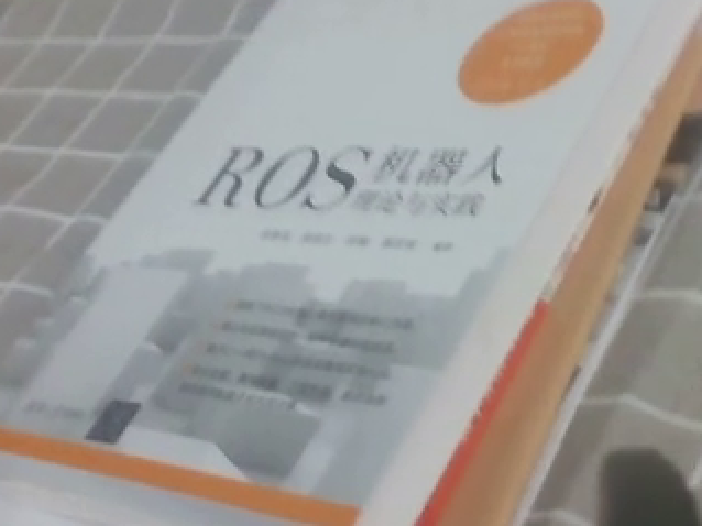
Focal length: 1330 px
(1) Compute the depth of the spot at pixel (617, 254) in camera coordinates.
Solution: Around 39.3cm.
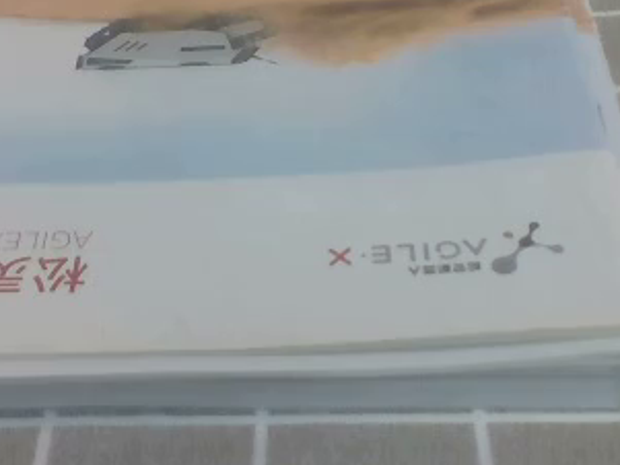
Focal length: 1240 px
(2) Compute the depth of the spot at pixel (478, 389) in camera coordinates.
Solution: Around 27.2cm.
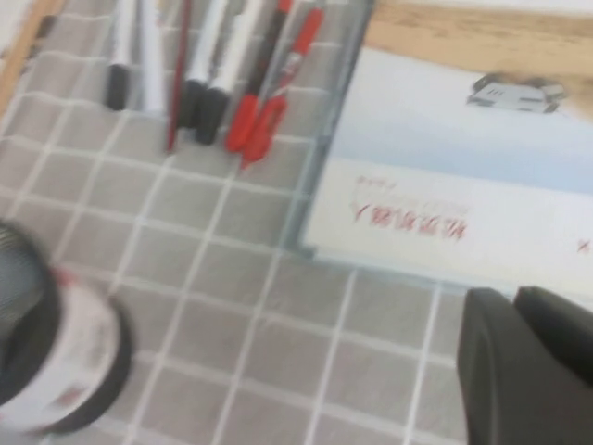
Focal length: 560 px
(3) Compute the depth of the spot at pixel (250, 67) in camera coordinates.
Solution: Around 40.4cm.
